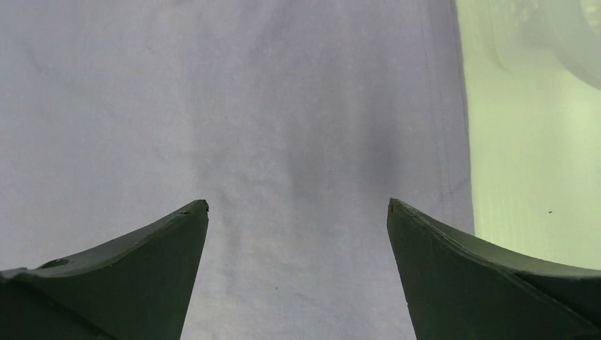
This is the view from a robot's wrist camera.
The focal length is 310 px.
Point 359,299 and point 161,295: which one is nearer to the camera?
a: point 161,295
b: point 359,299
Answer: a
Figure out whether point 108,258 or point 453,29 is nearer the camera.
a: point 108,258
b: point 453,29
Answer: a
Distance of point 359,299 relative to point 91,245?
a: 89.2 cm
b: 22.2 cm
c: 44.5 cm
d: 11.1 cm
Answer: b
